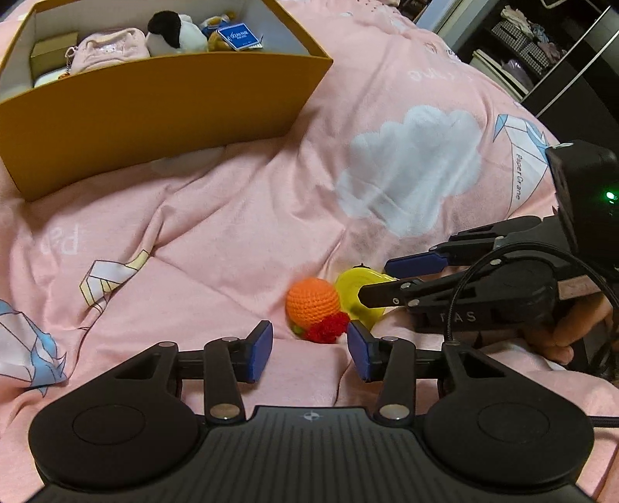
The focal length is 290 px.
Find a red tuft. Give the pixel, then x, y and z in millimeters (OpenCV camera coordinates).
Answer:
(327, 329), at (12, 49, 200)

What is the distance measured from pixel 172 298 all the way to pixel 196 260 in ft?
0.119

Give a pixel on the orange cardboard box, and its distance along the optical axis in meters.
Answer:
[155,112], 0.180 meters

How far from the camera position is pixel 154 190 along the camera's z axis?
21.1cm

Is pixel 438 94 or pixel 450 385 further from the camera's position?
pixel 438 94

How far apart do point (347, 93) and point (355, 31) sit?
0.471 ft

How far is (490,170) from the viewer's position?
228mm

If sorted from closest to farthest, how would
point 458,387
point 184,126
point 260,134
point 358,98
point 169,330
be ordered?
point 458,387
point 169,330
point 184,126
point 358,98
point 260,134

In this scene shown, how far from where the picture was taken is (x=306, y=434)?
0.054m

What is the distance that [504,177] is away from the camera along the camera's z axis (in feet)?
0.740

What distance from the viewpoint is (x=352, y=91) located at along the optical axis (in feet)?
0.831

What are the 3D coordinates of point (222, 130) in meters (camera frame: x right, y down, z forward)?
(-0.084, -0.123, 0.249)

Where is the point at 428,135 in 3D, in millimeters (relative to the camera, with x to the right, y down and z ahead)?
(110, -116, 237)

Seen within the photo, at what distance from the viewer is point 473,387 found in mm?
63

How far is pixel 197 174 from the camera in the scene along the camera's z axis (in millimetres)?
244

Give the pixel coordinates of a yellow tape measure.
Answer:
[353, 288]

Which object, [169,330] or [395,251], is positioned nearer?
[169,330]

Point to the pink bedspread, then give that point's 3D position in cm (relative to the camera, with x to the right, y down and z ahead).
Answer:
(240, 217), at (-5.7, -3.4, 22.9)

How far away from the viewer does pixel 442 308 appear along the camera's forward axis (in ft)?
0.466

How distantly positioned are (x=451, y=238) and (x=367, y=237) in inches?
3.04

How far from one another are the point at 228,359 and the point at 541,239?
0.624 feet
